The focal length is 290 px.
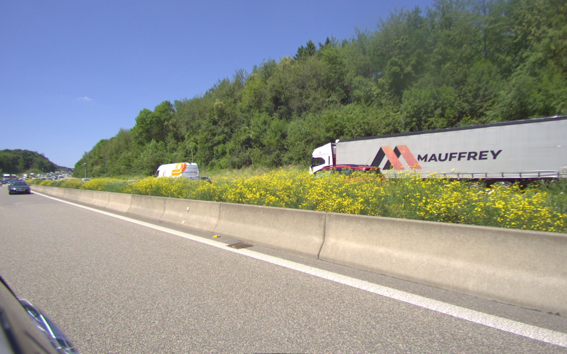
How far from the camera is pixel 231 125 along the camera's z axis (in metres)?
64.9

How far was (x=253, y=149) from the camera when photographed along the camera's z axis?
52.0 m

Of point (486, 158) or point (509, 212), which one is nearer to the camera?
point (509, 212)

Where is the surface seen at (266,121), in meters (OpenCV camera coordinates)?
(-2.09, -8.76, 48.38)

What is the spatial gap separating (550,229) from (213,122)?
65904 millimetres

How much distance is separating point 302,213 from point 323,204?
48 cm

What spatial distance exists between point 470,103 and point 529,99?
471 cm

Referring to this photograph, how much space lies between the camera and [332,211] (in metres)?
5.75

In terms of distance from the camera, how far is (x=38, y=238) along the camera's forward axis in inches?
301

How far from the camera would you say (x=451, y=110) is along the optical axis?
2766cm

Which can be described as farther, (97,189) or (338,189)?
(97,189)

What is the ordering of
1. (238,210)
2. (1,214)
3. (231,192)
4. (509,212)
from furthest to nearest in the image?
(1,214) → (231,192) → (238,210) → (509,212)

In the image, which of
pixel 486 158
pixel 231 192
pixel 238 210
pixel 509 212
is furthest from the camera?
pixel 486 158

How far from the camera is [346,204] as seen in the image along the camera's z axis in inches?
224

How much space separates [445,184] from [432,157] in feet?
48.5

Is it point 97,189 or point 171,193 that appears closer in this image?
point 171,193

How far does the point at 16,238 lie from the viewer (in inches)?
300

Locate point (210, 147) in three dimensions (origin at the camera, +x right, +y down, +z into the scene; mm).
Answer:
(-14304, -5904, 61733)

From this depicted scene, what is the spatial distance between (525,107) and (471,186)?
27076 millimetres

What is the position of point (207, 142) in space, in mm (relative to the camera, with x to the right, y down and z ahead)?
(-15778, -7182, 64691)

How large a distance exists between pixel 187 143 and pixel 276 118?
99.2ft

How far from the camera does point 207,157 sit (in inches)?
2593

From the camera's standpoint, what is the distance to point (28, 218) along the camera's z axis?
11670 mm
